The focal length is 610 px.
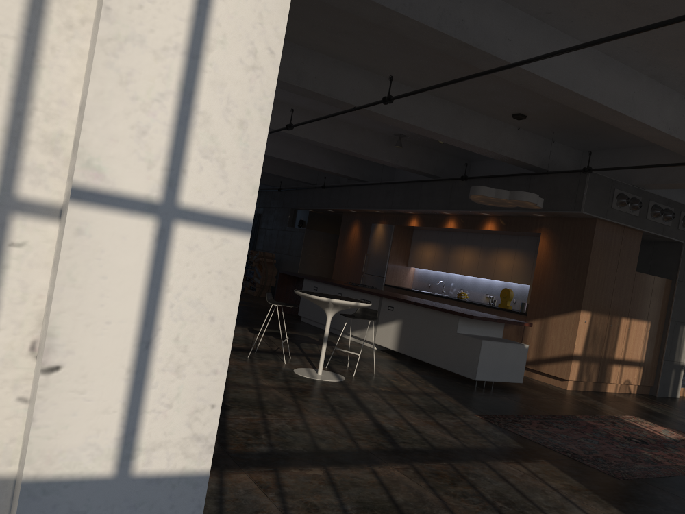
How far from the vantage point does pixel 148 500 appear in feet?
4.64

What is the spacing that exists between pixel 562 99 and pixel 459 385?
3870 millimetres

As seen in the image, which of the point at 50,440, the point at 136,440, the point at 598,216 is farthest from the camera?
the point at 598,216

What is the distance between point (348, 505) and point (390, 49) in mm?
5497

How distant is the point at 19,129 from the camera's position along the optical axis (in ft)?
4.45

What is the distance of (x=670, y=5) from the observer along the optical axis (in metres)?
5.05

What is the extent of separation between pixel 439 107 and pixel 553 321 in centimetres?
388

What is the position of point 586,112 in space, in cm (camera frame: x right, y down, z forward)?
(271, -161, 669)

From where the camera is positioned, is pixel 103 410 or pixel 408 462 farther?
pixel 408 462

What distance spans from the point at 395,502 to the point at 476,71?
5.57m

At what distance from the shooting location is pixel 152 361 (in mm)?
1396

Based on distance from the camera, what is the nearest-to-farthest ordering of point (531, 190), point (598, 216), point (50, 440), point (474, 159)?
point (50, 440) < point (598, 216) < point (531, 190) < point (474, 159)

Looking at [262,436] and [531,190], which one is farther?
[531,190]

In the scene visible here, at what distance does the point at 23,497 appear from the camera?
1289 mm

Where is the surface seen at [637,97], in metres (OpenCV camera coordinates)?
(3.24, -1.75, 6.58)

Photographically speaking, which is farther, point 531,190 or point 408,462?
point 531,190

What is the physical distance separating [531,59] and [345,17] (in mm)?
2324

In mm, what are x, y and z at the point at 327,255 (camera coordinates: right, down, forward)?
(-418, -27, 17448)

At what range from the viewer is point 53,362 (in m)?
1.30

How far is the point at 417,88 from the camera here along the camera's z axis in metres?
8.59

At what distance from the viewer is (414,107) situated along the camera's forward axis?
28.3 feet

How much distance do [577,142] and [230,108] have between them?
31.3 ft

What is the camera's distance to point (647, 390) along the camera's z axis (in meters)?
10.3
